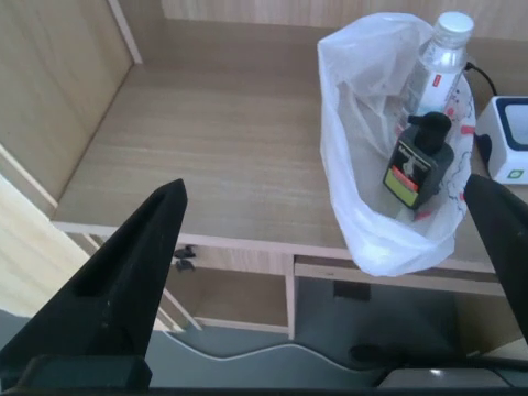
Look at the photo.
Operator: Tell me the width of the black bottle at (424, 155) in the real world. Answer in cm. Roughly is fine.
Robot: 6 centimeters, roughly.
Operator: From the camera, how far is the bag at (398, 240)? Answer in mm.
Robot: Estimated at 370 millimeters.
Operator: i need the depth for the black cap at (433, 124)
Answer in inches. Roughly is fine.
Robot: That's 15 inches.
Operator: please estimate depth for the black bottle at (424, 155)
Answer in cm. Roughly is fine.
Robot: The camera is 41 centimeters from the black bottle at (424, 155).
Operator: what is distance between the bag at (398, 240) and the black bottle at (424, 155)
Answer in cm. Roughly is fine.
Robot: Roughly 11 centimeters.
